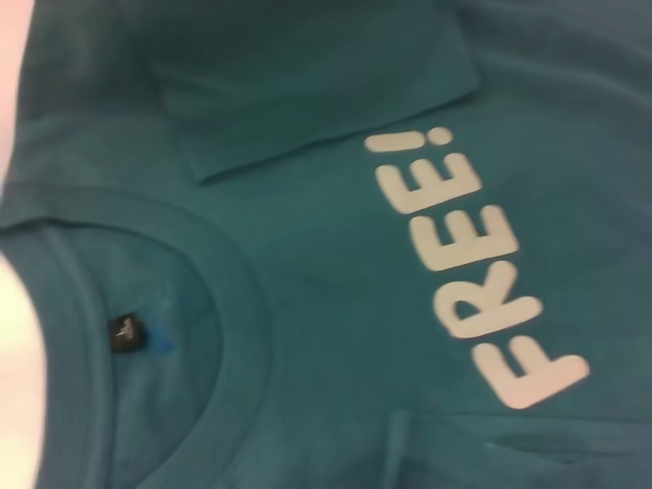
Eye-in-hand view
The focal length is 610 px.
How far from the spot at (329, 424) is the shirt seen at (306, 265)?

They're about 8.4 cm apart.

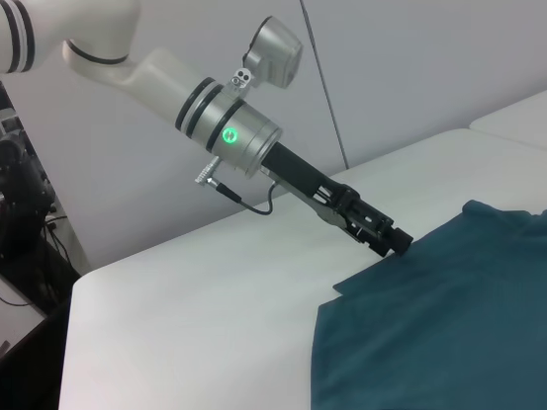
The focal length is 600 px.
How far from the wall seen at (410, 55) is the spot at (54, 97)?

They're about 51.9 cm apart.

